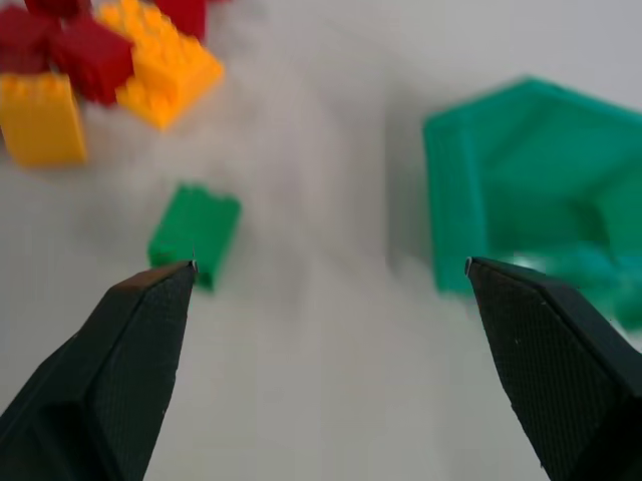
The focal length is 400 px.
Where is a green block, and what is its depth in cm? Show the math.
Location: (197, 227)
Edge pixels: (162, 221), (229, 246)
Span in pixels = sqrt((229 - 162)^2 + (246 - 221)^2) = 72 px
Actual span ≈ 3.3 cm
Distance = focal length * actual span / span in pixels = 400 * 3.3 / 72 = 18.3 cm
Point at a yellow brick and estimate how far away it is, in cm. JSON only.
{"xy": [38, 109], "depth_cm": 18.6}
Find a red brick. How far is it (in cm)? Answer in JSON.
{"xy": [92, 54], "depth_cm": 20.4}
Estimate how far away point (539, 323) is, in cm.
7.1
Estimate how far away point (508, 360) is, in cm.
8.2
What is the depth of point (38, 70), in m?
0.205
